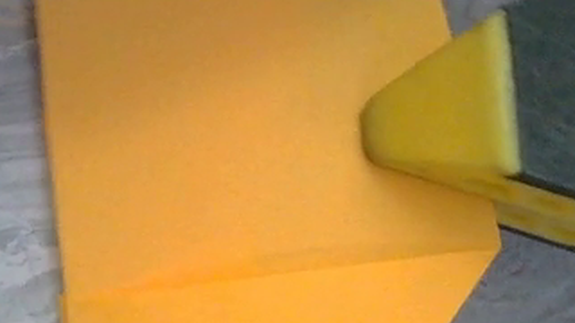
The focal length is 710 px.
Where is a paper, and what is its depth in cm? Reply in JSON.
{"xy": [265, 282], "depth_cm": 15.6}
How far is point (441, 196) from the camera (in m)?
0.164
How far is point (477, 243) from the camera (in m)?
0.163
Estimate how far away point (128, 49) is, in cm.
15.1
